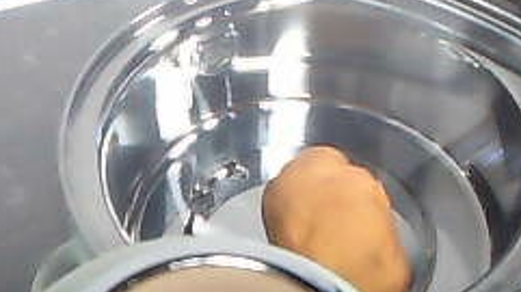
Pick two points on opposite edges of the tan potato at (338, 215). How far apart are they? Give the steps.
Real size ≈ 7.8 cm
Endpoints: (275, 177), (410, 259)
Size in the image = √((410 − 275)² + (259 − 177)²) = 158 px
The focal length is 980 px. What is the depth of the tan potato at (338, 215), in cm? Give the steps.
Depth = focal length × real size / size in the image = 980 × 7.8 / 158 = 48.4 cm
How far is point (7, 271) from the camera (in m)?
0.563
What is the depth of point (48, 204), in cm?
58.6
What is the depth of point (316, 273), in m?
0.116
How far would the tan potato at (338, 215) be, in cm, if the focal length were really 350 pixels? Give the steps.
Depth = focal length × real size / size in the image = 350 × 7.8 / 158 = 17.3 cm
